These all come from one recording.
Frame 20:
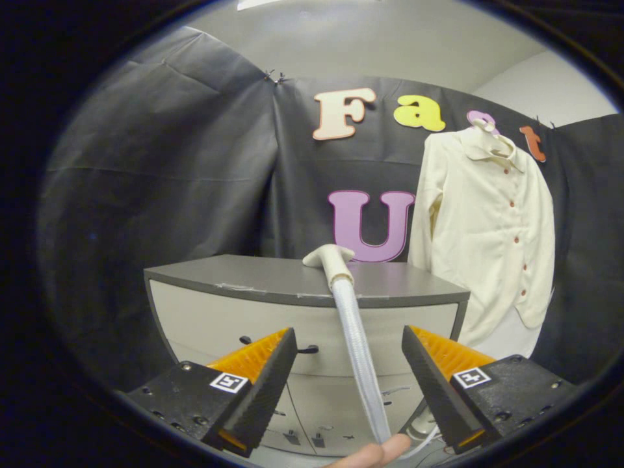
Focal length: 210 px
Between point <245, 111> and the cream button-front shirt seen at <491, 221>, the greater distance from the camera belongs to point <245, 111>.
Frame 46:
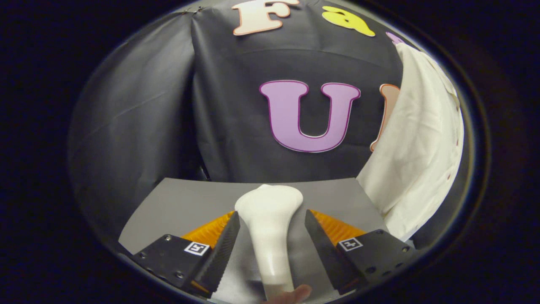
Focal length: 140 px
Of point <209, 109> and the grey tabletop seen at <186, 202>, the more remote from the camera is point <209, 109>.
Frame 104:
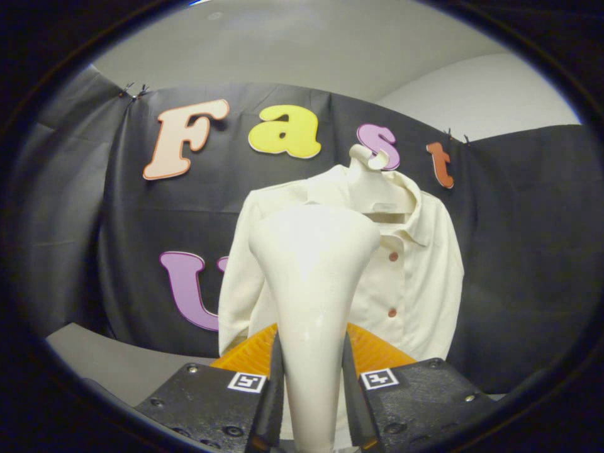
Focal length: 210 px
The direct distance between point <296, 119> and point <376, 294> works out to 25.0 in.
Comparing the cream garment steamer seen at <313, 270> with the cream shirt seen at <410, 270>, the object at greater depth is the cream shirt.
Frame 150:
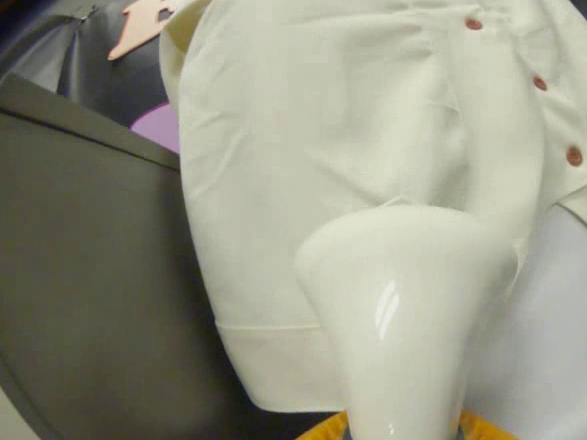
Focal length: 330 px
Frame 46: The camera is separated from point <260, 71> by 13.6 in.
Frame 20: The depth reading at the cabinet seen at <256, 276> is 13.8 in.
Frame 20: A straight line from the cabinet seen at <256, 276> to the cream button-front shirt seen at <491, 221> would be 19.2 in long.
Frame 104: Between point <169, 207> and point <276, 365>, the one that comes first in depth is point <276, 365>.
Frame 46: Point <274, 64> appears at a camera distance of 12.8 in.
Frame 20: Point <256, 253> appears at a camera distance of 28.2 in.
